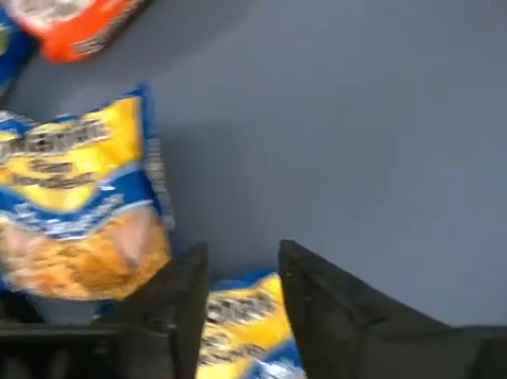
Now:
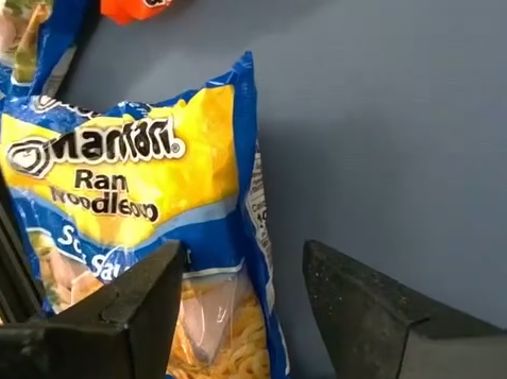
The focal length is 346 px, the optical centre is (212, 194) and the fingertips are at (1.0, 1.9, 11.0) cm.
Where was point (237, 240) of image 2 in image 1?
[146, 184]
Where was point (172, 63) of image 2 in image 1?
[91, 89]
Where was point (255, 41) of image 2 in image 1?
[149, 75]
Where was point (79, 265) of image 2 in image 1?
[31, 234]
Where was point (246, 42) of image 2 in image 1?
[142, 76]
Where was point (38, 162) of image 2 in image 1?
out of view
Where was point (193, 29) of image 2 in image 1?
[106, 69]
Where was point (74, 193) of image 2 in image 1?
[31, 176]
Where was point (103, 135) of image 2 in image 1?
[51, 135]
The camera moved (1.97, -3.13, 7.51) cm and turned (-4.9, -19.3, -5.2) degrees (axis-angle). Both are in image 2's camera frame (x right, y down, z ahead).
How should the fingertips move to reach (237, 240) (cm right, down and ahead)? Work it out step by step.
Match in image 1: (146, 184)
Lens distortion: small
Corrected for the turn = (146, 184) rotated by (4.9, 19.3, 5.2) degrees = (266, 154)
Disparity in y = 154 − 240 = -86 px
Pixels from centre = 154 − 194 = -40 px
Depth = (focal length × move down − pixels from centre × move ahead) ÷ disparity = (346 × (-3.13) − (-40) × 7.51) ÷ (-86) = (-1082.98 − (-300.4)) ÷ (-86) = -782.58 ÷ (-86) = 9.1 cm
Right of the camera = (x − centre x) × depth ÷ focal length = (237 − 212) × 9.1 ÷ 346 = 0.7 cm
Down from the camera = (y − centre y) × depth ÷ focal length = (240 − 194) × 9.1 ÷ 346 = 1.2 cm
Offset = (right, down, depth) − fingertips = (0.7, 1.2, 9.1) − (1.0, 1.9, 11.0) = (-0.3, -0.7, -1.9) cm
Would closing now pinch that exact spot? maybe
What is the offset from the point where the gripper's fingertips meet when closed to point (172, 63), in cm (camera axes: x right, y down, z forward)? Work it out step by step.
Match in image 1: (91, 89)
Lens distortion: small
Corrected for the turn = (91, 89) rotated by (4.9, 19.3, 5.2) degrees = (221, 57)
Disparity in x = 221 − 172 = 49 px
Pixels from centre = 221 − 212 = 9 px
Depth = (focal length × move right − pixels from centre × move ahead) ÷ disparity = (346 × 1.97 − 9 × 7.51) ÷ 49 = (681.62 − 67.59) ÷ 49 = 614.03 ÷ 49 = 12.5 cm
Right of the camera = (x − centre x) × depth ÷ focal length = (172 − 212) × 12.5 ÷ 346 = -1.4 cm
Down from the camera = (y − centre y) × depth ÷ focal length = (63 − 194) × 12.5 ÷ 346 = -4.7 cm
Offset = (right, down, depth) − fingertips = (-1.4, -4.7, 12.5) − (1.0, 1.9, 11.0) = (-2.4, -6.6, 1.5) cm
Would closing now pinch that exact spot? no
